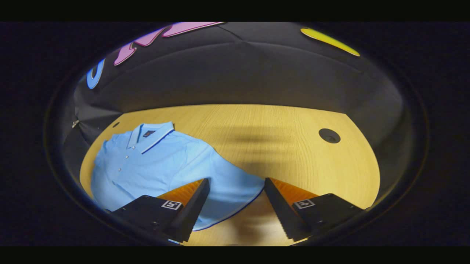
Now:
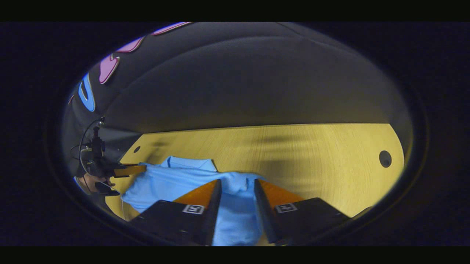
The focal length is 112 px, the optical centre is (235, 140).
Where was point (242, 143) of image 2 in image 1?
[200, 108]
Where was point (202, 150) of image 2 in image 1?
[172, 114]
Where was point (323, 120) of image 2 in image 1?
[271, 96]
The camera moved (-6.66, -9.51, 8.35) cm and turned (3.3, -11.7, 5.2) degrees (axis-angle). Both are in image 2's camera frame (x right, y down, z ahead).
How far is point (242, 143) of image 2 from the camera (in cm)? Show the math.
Same point in image 1: (200, 108)
Lens distortion: too large to triangulate
Estimated depth: about 26.1 cm
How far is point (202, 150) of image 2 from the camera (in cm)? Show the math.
Same point in image 1: (172, 114)
Lens distortion: too large to triangulate
Estimated depth: about 28.2 cm
